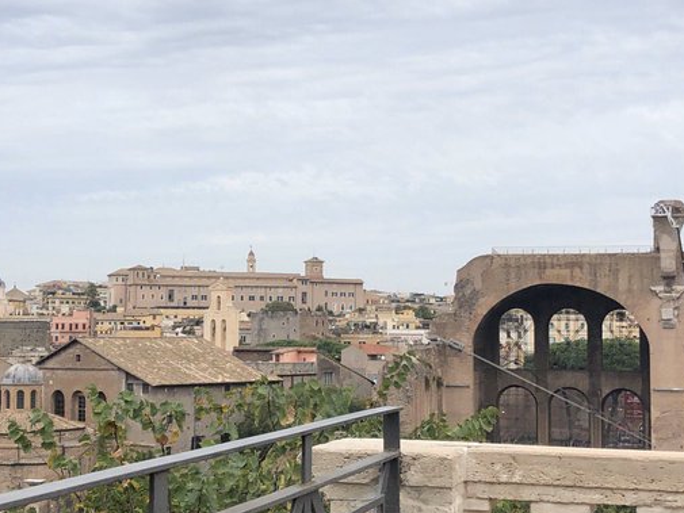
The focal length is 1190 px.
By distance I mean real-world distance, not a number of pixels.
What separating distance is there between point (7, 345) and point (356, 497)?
212ft

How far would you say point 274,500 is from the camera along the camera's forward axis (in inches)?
111

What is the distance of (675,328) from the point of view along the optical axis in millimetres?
38688

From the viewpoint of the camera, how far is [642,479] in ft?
12.3

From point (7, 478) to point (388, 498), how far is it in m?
33.2

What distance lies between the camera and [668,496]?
3.71 meters

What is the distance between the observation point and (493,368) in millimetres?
43831

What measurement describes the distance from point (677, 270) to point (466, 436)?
31071 mm

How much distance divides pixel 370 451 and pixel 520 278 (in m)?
37.1

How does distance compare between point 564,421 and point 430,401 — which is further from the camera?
point 564,421

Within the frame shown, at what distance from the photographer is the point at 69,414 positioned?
4518 centimetres

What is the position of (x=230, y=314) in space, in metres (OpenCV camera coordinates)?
(-7.02, 3.68, 74.86)

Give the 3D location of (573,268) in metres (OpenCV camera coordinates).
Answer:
(7.69, 0.42, 40.27)

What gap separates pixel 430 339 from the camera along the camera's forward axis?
4072 cm

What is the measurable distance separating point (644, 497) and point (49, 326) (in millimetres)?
70359

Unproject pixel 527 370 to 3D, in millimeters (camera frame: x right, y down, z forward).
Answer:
(7512, 4643, 48963)

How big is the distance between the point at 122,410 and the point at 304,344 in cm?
7284

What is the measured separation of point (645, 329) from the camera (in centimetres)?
3905

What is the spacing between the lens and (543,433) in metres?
47.0
